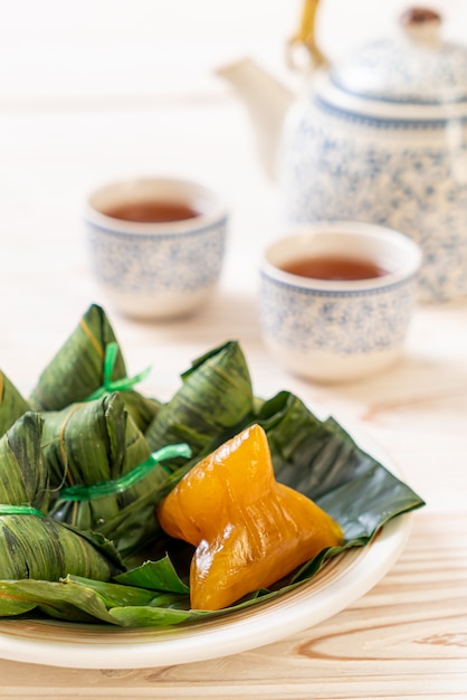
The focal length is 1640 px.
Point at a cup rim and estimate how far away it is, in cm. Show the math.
Pixel: (351, 233)
Edge pixels: (261, 257), (421, 254)
Span in the image = sqrt((421 - 261)^2 + (257 - 254)^2) = 160 px
True span ≈ 7.5 cm
Distance from the camera = focal length * true span / span in the image = 1640 * 7.5 / 160 = 76.9 cm
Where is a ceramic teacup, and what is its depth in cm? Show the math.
Pixel: (337, 301)
Edge pixels: (278, 359), (401, 234)
Span in the image = sqrt((401 - 278)^2 + (359 - 234)^2) = 175 px
True span ≈ 8.0 cm
Distance from the camera = focal length * true span / span in the image = 1640 * 8.0 / 175 = 75.0 cm
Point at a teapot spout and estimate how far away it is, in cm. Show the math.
Pixel: (260, 105)
Edge pixels: (245, 58), (275, 177)
Span in the image = sqrt((275 - 245)^2 + (177 - 58)^2) = 123 px
True span ≈ 6.5 cm
Distance from the camera = focal length * true span / span in the image = 1640 * 6.5 / 123 = 86.7 cm
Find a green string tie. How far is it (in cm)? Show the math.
Pixel: (125, 478)
Edge pixels: (65, 500), (190, 447)
Span in the image = sqrt((190 - 65)^2 + (500 - 447)^2) = 136 px
True span ≈ 5.0 cm
Distance from the camera = focal length * true span / span in the image = 1640 * 5.0 / 136 = 60.3 cm
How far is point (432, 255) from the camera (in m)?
0.813
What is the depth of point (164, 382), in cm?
68.3
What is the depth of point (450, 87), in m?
0.798
